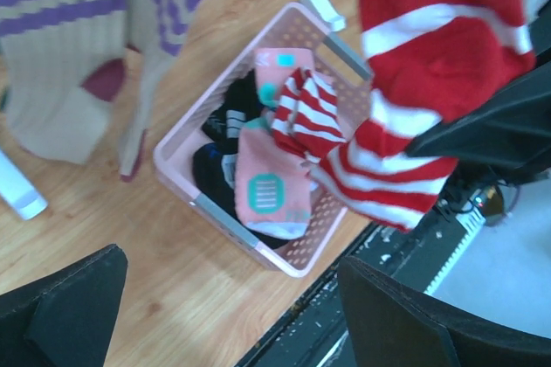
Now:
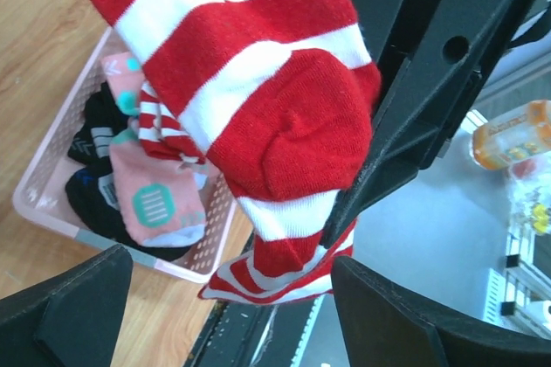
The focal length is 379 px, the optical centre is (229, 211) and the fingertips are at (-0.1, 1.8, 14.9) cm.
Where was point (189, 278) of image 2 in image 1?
[284, 268]
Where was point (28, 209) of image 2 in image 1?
[163, 162]
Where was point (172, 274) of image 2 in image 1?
[268, 260]
